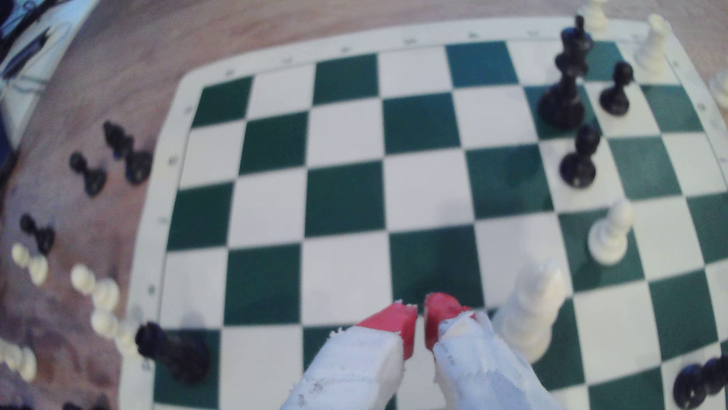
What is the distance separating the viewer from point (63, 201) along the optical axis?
244 mm

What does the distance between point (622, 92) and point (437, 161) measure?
109 mm

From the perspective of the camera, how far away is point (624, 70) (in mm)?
197

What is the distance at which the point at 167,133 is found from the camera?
0.830 feet

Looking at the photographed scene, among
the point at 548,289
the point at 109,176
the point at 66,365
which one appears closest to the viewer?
the point at 548,289

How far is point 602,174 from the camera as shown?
200 mm

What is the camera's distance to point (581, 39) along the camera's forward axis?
0.588 feet

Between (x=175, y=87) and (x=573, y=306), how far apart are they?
26.9 centimetres

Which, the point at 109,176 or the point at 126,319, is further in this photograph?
the point at 109,176

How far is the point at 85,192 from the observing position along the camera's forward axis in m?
0.243

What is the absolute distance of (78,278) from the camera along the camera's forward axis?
178 mm

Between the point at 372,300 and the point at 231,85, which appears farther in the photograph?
the point at 231,85

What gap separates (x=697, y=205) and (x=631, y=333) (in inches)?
3.18

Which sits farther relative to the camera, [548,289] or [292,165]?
[292,165]

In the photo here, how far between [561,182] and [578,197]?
1.1cm

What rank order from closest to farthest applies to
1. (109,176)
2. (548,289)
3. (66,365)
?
(548,289), (66,365), (109,176)

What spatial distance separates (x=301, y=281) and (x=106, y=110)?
0.219m

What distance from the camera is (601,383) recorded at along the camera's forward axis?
153mm

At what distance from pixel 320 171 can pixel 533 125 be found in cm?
10.7

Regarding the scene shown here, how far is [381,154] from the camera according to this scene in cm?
22.0

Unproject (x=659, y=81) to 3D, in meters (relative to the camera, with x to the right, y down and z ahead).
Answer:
(0.169, -0.081, 0.226)

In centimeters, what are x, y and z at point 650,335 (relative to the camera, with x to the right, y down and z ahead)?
(11.1, 5.0, 15.8)

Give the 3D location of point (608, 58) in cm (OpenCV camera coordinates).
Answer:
(13.8, -9.6, 24.0)
